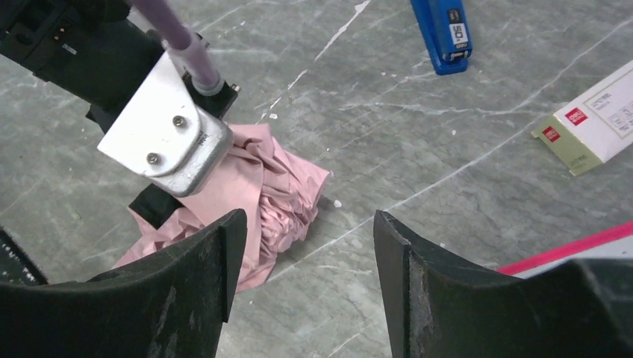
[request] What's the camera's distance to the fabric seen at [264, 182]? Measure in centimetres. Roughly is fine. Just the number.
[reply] 24
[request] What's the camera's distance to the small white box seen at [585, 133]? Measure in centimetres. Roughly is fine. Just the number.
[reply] 26
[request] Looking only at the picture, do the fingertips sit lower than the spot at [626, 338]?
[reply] No.
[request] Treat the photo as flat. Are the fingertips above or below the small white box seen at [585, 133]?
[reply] Below.
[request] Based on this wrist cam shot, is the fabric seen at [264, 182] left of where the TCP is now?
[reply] Yes.
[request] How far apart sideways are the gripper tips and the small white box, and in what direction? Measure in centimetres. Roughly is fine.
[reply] right: 22
